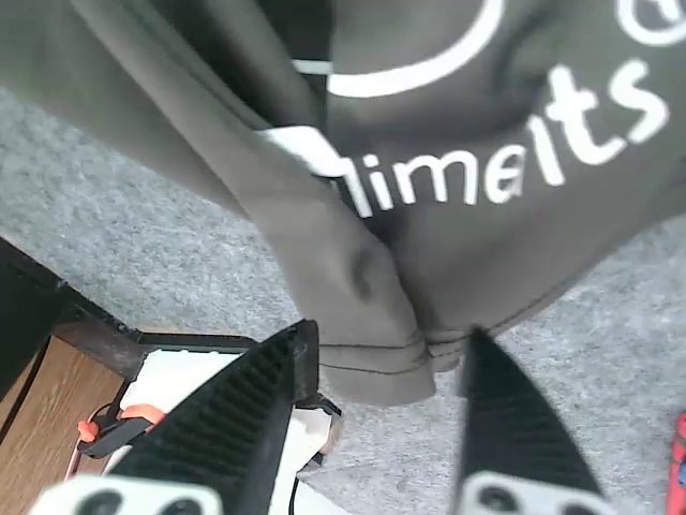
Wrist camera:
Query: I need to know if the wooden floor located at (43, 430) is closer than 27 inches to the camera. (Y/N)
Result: Y
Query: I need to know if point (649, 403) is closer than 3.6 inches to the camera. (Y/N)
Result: N
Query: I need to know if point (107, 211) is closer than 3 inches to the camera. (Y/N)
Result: N
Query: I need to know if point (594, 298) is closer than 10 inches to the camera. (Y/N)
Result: Y
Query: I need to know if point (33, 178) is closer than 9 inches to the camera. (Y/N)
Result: Y
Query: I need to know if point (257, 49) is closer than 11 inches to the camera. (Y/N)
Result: Y
